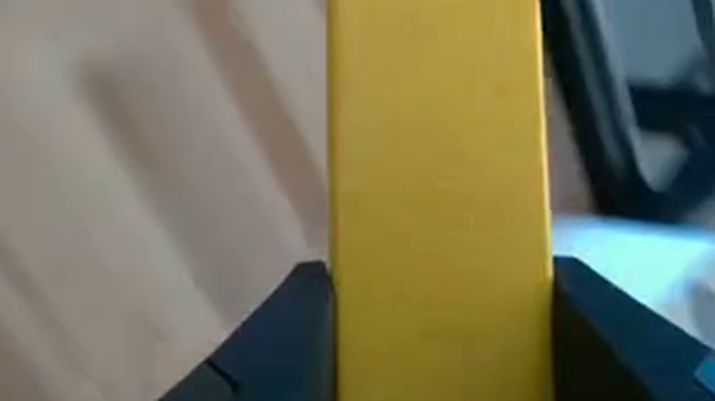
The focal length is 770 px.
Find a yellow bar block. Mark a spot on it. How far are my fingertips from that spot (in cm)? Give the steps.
Where the fingertips would meet: pixel (431, 297), depth ≈ 10.9 cm
Yellow bar block: pixel (433, 163), depth ≈ 9.8 cm
Ahead = object depth − fingertip depth = 9.8 − 10.9 = -1.1 cm
Right of the fingertips ≈ -0.1 cm
Down from the fingertips ≈ -1.9 cm
Straight-line distance = √(ahead² + right² + down²) = √((-1.1)² + (-0.1)² + (-1.9)²) = 2.2 cm
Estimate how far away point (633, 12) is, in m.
1.211
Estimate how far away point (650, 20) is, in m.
1.231
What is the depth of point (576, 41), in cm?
34.9
